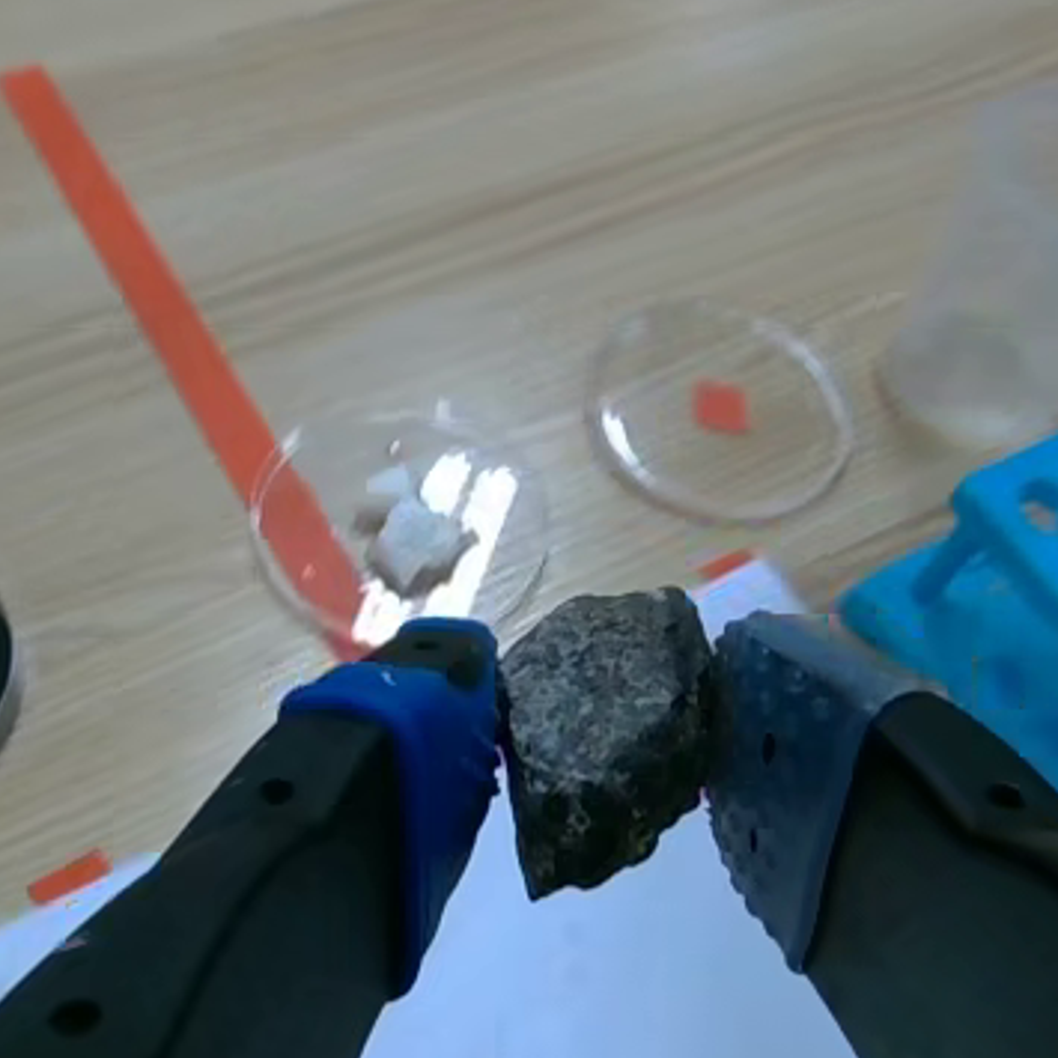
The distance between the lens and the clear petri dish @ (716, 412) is 40.9 centimetres.
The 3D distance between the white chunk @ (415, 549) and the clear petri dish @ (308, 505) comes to 4.3 centimetres.
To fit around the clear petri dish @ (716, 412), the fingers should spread 9.5 centimetres.
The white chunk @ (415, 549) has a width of 2.4 centimetres.
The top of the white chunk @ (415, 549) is 1.7 centimetres above the table.
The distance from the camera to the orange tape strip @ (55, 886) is 30.7 centimetres.
